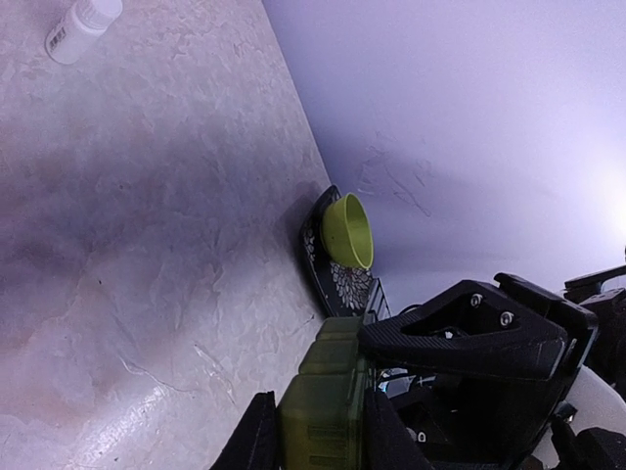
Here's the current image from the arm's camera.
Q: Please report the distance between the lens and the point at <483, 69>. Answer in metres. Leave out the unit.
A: 0.539
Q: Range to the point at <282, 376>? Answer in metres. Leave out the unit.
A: 0.339
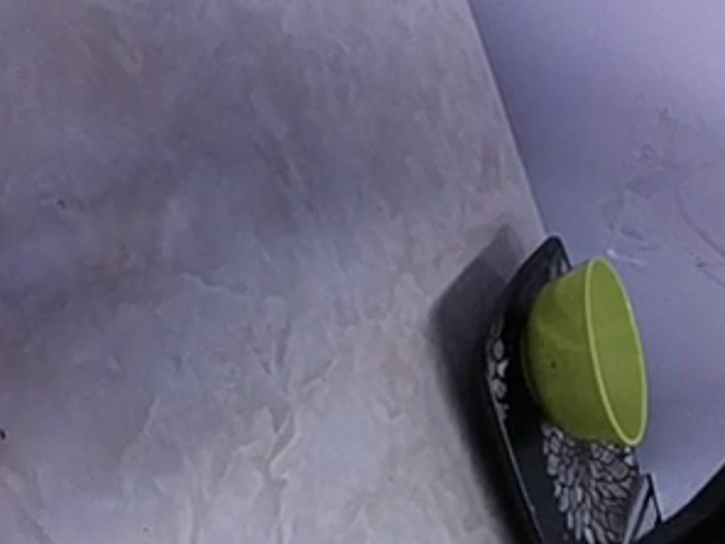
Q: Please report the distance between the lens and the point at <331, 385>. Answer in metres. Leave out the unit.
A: 0.338
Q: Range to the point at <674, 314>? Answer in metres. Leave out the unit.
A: 0.682
